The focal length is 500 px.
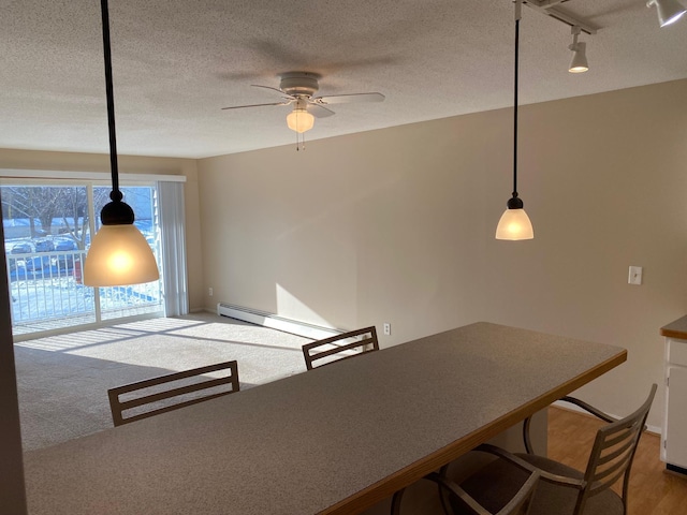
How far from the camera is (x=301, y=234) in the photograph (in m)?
5.97

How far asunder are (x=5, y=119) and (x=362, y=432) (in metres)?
4.07

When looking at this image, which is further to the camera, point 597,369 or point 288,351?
point 288,351

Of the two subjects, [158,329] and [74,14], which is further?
[158,329]

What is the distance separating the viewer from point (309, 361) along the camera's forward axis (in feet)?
7.57

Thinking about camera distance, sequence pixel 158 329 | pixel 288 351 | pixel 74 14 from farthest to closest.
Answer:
pixel 158 329 → pixel 288 351 → pixel 74 14

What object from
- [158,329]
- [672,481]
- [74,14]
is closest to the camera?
[74,14]

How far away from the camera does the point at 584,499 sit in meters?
1.44

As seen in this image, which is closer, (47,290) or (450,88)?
(450,88)

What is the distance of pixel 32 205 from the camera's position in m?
6.19

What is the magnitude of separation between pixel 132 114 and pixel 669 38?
3483 millimetres

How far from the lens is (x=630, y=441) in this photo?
60.6 inches

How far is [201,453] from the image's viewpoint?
1328 millimetres

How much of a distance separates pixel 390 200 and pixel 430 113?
107 centimetres

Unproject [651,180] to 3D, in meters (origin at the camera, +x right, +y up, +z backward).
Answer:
(2.04, 0.51, -3.29)

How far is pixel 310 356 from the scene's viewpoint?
2330 millimetres

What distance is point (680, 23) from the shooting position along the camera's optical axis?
2.05m

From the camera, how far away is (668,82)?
3160 mm

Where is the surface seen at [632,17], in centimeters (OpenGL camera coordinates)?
(117, 97, -201)

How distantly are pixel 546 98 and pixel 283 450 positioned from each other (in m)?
3.28

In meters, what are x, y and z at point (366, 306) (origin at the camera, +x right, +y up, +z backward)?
(0.25, -0.52, -5.29)

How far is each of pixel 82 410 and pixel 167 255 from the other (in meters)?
3.48

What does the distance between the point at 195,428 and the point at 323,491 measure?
543 millimetres
